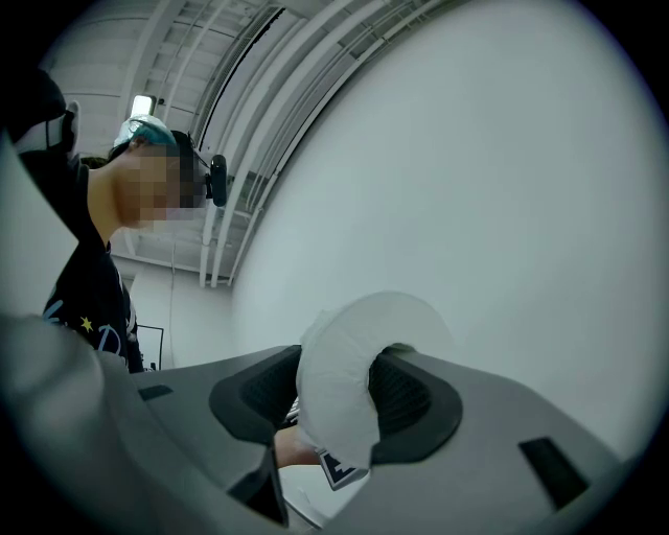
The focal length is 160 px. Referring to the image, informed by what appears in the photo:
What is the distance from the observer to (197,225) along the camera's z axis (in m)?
1.87

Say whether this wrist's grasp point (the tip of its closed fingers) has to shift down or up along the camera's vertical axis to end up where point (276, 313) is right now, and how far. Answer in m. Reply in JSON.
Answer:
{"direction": "down", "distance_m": 0.224}

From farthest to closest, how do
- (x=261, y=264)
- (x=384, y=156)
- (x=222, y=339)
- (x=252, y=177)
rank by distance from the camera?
1. (x=222, y=339)
2. (x=252, y=177)
3. (x=261, y=264)
4. (x=384, y=156)

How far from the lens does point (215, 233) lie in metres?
1.81

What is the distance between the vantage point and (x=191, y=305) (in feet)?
6.82

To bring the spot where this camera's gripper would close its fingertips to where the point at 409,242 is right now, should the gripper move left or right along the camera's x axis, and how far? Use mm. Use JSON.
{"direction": "right", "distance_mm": 187}

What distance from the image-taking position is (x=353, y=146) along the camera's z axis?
59.6cm

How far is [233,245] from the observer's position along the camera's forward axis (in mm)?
2370

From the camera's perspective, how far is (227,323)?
7.540 feet

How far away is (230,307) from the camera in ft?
8.25

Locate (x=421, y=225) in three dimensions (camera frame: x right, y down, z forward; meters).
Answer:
(0.206, -0.101, 0.342)

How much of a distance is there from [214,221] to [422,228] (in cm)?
227.1

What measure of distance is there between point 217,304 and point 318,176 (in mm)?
2808

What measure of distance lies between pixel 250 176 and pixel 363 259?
1.91 meters

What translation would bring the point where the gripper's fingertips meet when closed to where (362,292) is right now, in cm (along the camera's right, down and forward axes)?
(8.4, 1.7, 34.2)

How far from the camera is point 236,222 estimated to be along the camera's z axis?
2075 millimetres

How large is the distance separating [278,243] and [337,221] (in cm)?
61.7

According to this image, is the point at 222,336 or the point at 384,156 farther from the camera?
the point at 222,336

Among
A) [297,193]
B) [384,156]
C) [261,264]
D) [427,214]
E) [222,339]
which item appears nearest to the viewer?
[427,214]

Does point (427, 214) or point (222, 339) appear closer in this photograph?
point (427, 214)

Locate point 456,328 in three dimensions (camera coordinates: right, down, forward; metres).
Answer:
(0.236, 0.119, 0.253)

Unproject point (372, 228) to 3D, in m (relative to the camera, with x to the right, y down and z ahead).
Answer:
(0.111, -0.118, 0.456)

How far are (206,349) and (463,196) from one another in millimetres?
3007

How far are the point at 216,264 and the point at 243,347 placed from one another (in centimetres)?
136.1

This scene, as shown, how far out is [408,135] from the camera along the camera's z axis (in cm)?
39.3

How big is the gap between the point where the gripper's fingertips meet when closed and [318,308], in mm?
500

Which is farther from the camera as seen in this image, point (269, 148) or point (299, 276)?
point (269, 148)
